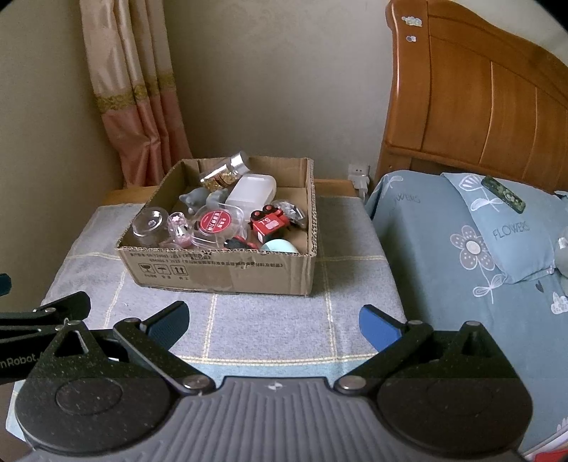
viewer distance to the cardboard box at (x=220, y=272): 12 inches
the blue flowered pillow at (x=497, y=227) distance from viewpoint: 20 inches
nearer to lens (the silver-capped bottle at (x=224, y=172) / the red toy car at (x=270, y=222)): The red toy car
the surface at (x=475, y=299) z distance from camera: 17 inches
